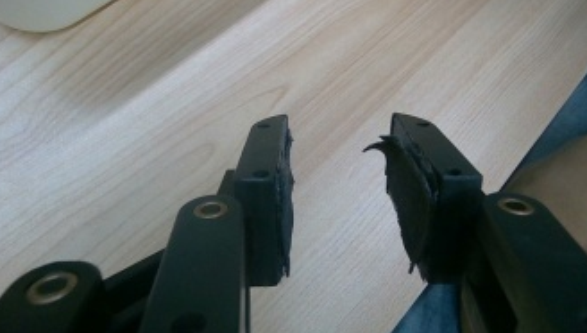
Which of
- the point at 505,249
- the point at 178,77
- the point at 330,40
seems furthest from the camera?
the point at 330,40

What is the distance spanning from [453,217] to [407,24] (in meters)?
0.184

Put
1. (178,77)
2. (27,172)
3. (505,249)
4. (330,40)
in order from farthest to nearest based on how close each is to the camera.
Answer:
(330,40) > (178,77) > (27,172) > (505,249)

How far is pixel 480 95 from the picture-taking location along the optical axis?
231 millimetres

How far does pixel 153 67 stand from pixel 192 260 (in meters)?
0.153

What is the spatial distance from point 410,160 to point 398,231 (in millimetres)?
122

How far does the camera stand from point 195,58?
19.8cm

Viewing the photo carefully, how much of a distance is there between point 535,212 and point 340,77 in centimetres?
15.7

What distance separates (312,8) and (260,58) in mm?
45

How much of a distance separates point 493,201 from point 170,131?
153 mm

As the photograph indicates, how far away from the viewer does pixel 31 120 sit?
0.176 metres

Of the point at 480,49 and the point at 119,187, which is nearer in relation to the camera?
the point at 119,187

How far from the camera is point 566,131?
312mm

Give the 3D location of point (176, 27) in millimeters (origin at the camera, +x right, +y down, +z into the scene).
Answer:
(-60, -71, 199)

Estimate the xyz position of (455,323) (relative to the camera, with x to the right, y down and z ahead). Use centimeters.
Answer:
(11.8, 11.4, 27.9)

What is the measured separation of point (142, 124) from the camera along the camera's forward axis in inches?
7.32

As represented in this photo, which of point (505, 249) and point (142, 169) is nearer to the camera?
point (505, 249)

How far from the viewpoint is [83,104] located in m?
0.182

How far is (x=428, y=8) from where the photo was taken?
236 millimetres

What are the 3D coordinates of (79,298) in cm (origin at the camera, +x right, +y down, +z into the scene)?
(-3.1, 1.9, 5.8)

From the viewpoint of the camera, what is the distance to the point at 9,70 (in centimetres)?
17.8

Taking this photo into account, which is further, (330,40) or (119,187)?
(330,40)

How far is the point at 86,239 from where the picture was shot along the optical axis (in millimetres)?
171
